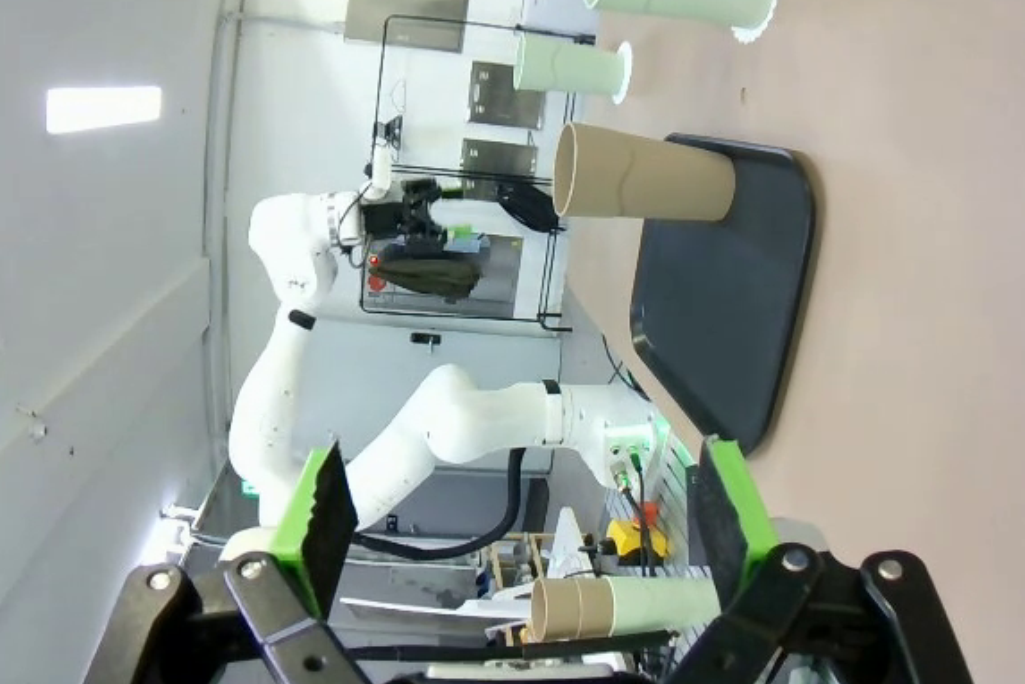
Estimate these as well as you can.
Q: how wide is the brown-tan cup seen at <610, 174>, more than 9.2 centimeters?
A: No.
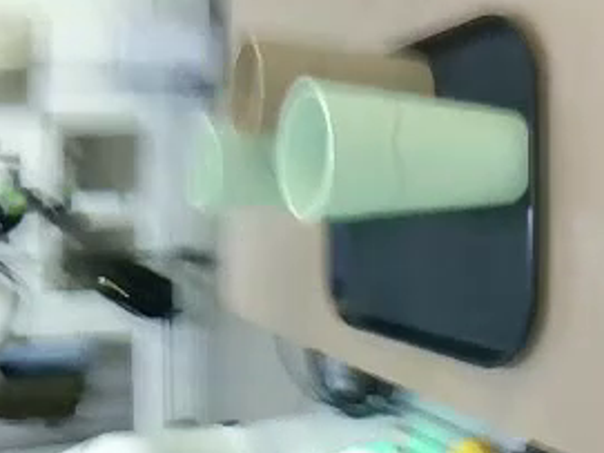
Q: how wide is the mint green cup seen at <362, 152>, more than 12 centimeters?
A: No.
